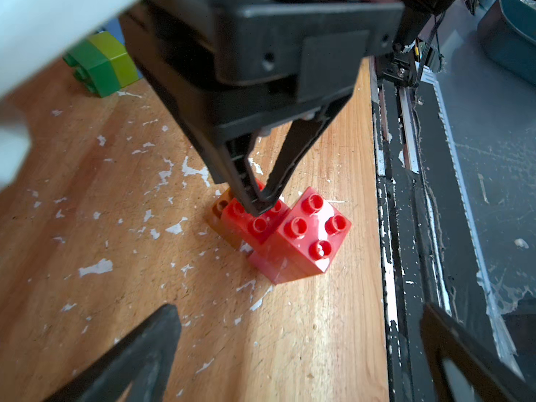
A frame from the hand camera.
Operator: gripper to the green brick at <94, 72>: go left or go right?
Robot: Left
Operator: How far in the gripper's pointing direction does the green brick at <94, 72> lie beyond the fingertips?
Robot: Approx. 15.8 centimeters
Operator: Up or down from the gripper's aim in the wrist cam: how far to the green brick at <94, 72>?
Robot: Up: 6.9 centimeters
